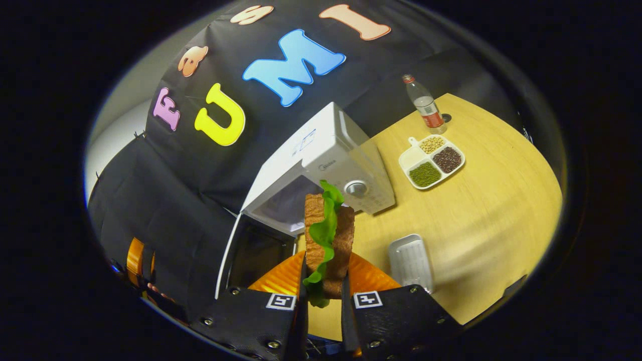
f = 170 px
By my estimate, the open microwave at column 321, row 165 is 0.285 m from the camera.
The estimated depth of the sandwich at column 328, row 240 from the camera is 0.102 m.
From where the picture was taken, the spot at column 323, row 93 is about 0.520 m away.
The distance of the sandwich at column 328, row 240 from the open microwave at column 321, row 165 is about 0.200 m.
The depth of the spot at column 404, row 141 is 0.490 m.
